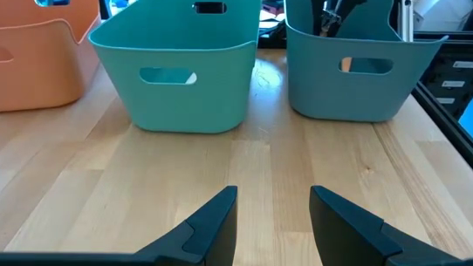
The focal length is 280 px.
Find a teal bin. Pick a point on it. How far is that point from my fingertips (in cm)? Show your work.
Where the fingertips would meet: at (273, 197), depth ≈ 11.0 cm
Teal bin: at (160, 30), depth ≈ 47.9 cm
Forward = object depth − fingertip depth = 47.9 − 11.0 = 36.9 cm
Right of the fingertips ≈ -15.8 cm
Down from the fingertips ≈ -21.8 cm
Distance = √(forward² + right² + down²) = √(36.9² + (-15.8)² + (-21.8)²) = 45.7 cm
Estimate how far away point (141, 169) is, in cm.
32.2
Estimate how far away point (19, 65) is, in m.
0.356
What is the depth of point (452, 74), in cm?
60.1
